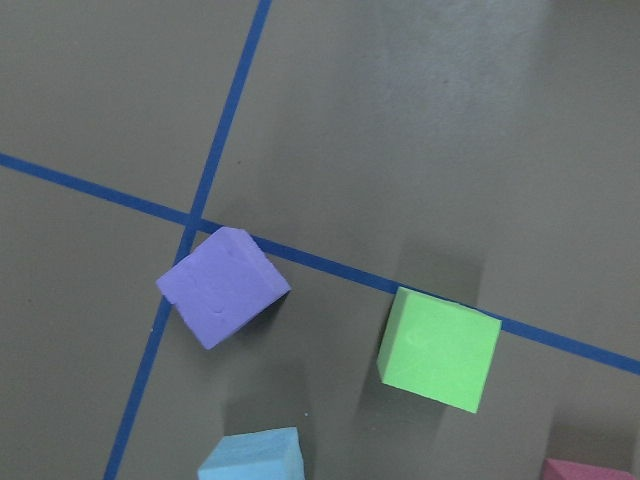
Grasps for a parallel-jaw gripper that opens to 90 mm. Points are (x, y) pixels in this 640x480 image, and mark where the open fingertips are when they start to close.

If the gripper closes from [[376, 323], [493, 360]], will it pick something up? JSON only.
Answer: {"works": true}

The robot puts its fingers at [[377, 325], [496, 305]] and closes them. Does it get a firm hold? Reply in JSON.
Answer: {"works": true}

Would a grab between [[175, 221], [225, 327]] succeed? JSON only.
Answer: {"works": false, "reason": "finger_hits_object"}

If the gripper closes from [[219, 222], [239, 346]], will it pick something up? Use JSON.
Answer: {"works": true}

